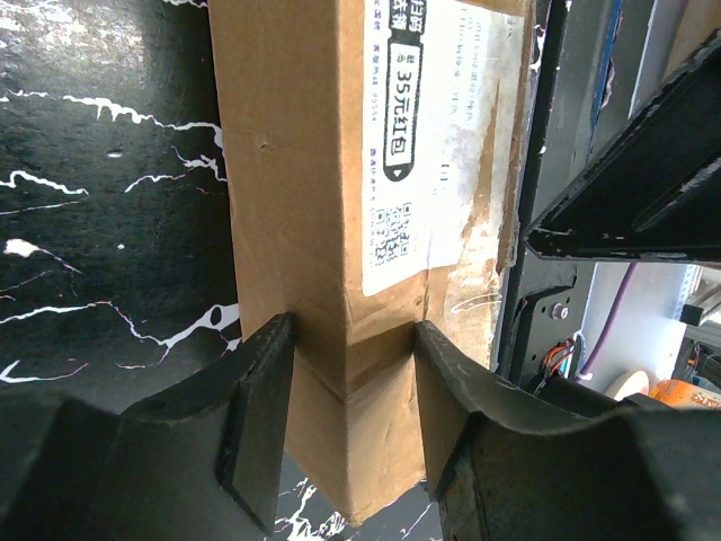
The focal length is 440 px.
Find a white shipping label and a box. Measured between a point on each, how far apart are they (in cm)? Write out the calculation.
White shipping label: pixel (432, 87), depth ~ 11.6 cm
Box: pixel (368, 113), depth ~ 10.5 cm
Gap in the image plane ~ 2.0 cm
Depth gap = 11.6 - 10.5 = 1.1 cm
Straight-line distance = sqrt(gap in the image plane**2 + depth gap**2) = sqrt(2.0**2 + 1.1**2) = 2.3 cm
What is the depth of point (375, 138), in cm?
10.8
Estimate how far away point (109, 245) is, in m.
0.140
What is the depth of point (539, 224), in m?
0.152
